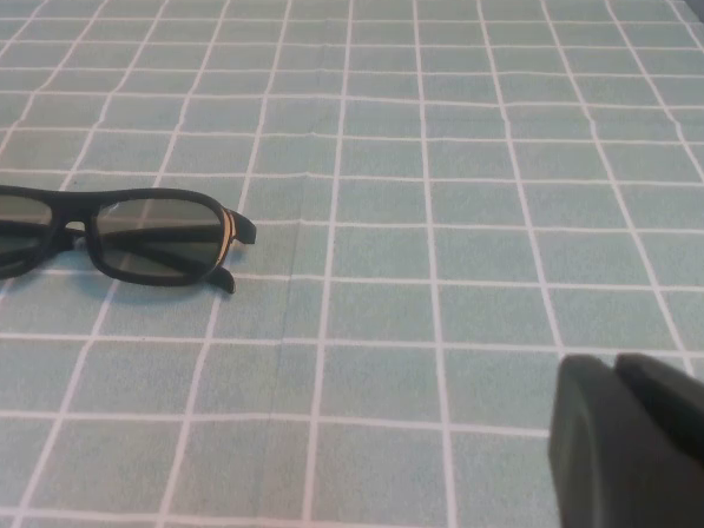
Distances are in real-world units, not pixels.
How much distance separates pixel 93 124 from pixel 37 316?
0.541 feet

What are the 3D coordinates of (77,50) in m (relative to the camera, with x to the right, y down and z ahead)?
(-0.197, -0.153, 0.518)

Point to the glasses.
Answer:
(156,226)

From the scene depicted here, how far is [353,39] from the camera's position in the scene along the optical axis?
525mm

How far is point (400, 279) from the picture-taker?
333 millimetres

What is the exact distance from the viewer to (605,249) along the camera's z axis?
34.8cm

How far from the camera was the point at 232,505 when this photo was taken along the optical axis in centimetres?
24.7

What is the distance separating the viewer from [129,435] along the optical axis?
0.885 feet

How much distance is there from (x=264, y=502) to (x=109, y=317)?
11.9 cm

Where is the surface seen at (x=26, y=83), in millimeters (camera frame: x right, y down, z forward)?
(-218, -121, 482)

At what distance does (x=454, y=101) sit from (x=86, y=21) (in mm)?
298

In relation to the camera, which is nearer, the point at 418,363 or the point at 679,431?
the point at 679,431

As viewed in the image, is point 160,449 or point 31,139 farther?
point 31,139

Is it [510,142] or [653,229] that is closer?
[653,229]

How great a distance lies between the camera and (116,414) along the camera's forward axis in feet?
0.909

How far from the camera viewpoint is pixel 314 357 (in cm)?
29.7

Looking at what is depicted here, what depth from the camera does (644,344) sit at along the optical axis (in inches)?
11.87

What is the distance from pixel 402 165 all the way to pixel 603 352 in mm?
159
